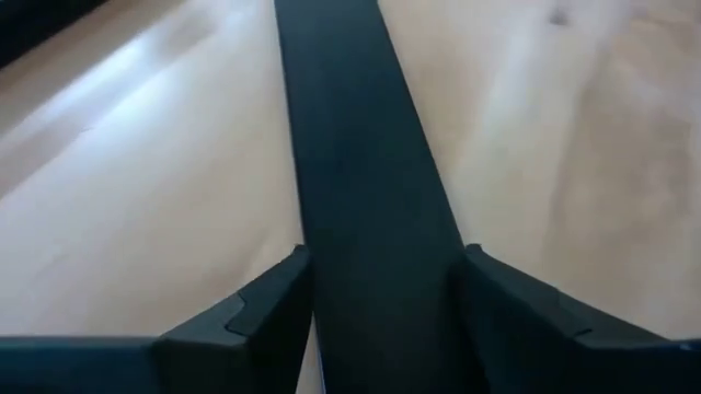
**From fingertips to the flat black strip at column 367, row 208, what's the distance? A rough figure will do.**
2cm.

